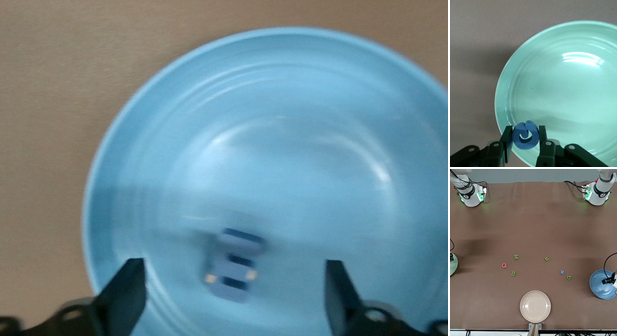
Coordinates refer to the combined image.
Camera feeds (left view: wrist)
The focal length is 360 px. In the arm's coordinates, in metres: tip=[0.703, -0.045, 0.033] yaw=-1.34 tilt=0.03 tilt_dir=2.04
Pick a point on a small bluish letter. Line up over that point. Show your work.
Small bluish letter: at (234, 266)
Going straight down, the gripper lands at: (239, 259)
Gap right in the picture ≈ -0.003 m
Gap up in the picture ≈ -0.003 m
Picture right, in the arm's axes = (cos(yaw), sin(yaw)) = (cos(-1.34), sin(-1.34)) = (0.229, -0.973)
Picture up, in the arm's axes = (-sin(yaw), cos(yaw)) = (0.973, 0.229)
Move = gap right · picture right + gap up · picture up = -0.003 · (0.229, -0.973) + (-0.003) · (0.973, 0.229) = (-0.004, 0.002) m
New position = tip + move = (0.703, -0.045) + (-0.004, 0.002) = (0.699, -0.043) m
Distance to move = √((-0.004)² + 0.002²) = 0.004 m
Lined up before moving (within 0.02 m)? 0.004 < 0.02, so yes
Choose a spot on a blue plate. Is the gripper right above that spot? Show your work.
Blue plate: at (328, 145)
Going straight down, the gripper lands at: (239, 259)
Gap right in the picture ≈ 0.047 m
Gap up in the picture ≈ 0.062 m
Picture right, in the arm's axes = (cos(yaw), sin(yaw)) = (cos(-1.34), sin(-1.34)) = (0.229, -0.973)
Picture up, in the arm's axes = (-sin(yaw), cos(yaw)) = (0.973, 0.229)
Move = gap right · picture right + gap up · picture up = 0.047 · (0.229, -0.973) + 0.062 · (0.973, 0.229) = (0.071, -0.032) m
New position = tip + move = (0.703, -0.045) + (0.071, -0.032) = (0.774, -0.077) m
Distance to move = √(0.071² + (-0.032)²) = 0.078 m
Lined up (within 0.02 m)? 0.078 ≥ 0.02, so no
